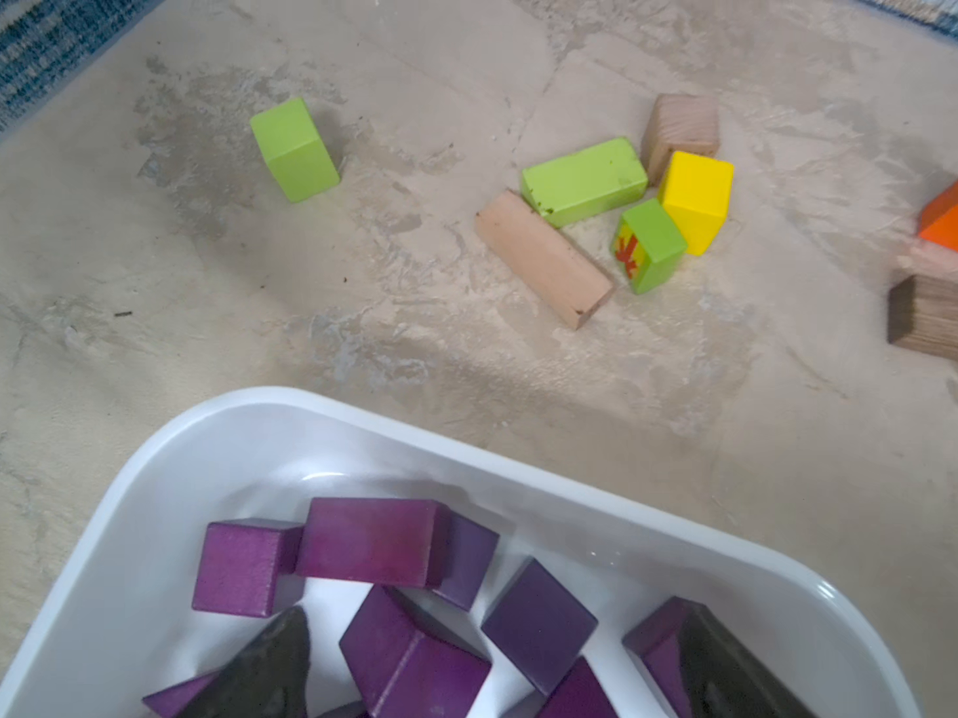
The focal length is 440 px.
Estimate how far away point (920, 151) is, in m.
0.249
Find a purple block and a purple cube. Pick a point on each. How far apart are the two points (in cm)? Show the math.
Purple block: at (250, 547), depth ≈ 16.9 cm
Purple cube: at (417, 669), depth ≈ 15.8 cm
Difference across the image ≈ 7.6 cm
Depth difference = 16.9 - 15.8 = 1.1 cm
Distance = √(difference across the image² + depth difference²) = √(7.6² + 1.1²) = 7.7 cm
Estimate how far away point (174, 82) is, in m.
0.275
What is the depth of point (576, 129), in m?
0.259
